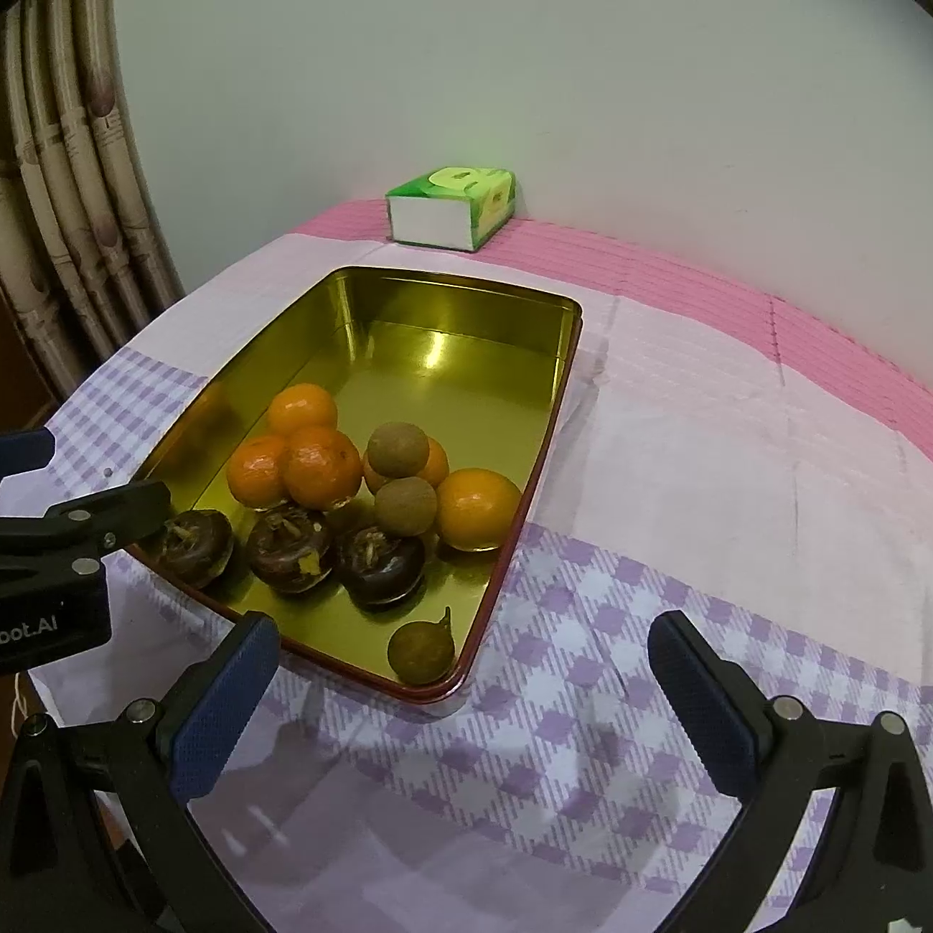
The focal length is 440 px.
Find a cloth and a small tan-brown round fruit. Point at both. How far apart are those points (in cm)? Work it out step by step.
Cloth: pixel (744, 471), depth ≈ 23.0 cm
Small tan-brown round fruit: pixel (397, 445), depth ≈ 17.4 cm
Gap in the image plane ≈ 19.8 cm
Depth gap = 23.0 − 17.4 = 5.6 cm
Distance = √(gap in the image plane² + depth gap²) = √(19.8² + 5.6²) = 20.6 cm
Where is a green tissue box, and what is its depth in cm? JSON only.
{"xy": [453, 209], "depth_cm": 36.5}
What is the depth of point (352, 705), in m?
0.16
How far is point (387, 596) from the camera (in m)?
0.17
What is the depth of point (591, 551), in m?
0.20
